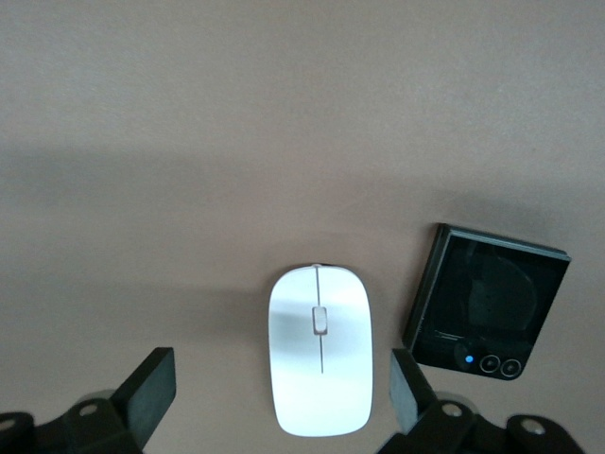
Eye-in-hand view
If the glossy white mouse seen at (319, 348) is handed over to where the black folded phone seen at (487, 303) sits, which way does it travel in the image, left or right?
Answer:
right
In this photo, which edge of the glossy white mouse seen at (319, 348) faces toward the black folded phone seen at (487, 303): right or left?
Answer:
right
